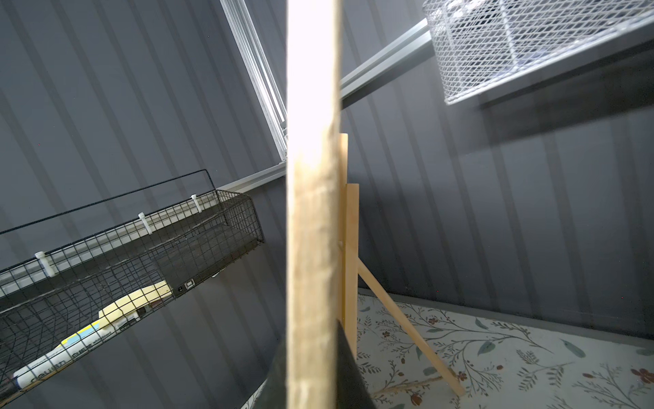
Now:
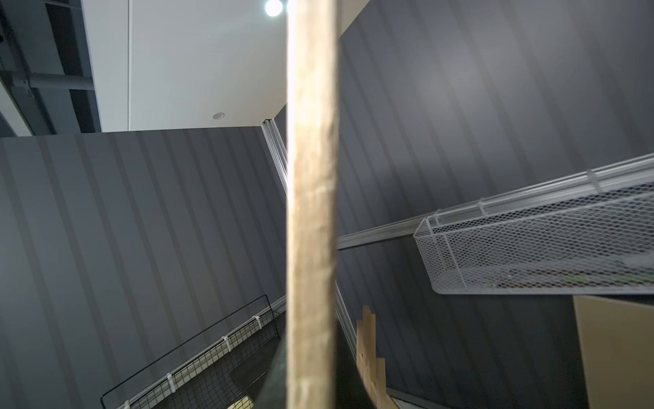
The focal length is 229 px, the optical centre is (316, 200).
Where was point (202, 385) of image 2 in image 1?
[106, 271]
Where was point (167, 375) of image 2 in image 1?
[36, 254]
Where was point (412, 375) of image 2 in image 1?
[395, 268]
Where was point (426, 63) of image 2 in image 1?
out of view
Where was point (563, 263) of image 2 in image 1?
out of view
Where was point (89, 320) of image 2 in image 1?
out of view
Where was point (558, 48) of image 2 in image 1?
out of view
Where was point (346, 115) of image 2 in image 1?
out of view
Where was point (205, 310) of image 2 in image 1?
[106, 176]
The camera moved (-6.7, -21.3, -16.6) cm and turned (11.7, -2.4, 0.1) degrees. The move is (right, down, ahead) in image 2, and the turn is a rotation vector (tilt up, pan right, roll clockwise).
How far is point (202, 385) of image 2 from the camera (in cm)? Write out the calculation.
In image 1: (106, 271)
Lens distortion: small, but non-square pixels can throw off triangulation
Depth by eye ≈ 52.4 cm
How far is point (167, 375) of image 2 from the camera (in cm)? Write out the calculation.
In image 1: (36, 254)
Lens distortion: small, but non-square pixels can throw off triangulation
Depth by eye ≈ 48.8 cm
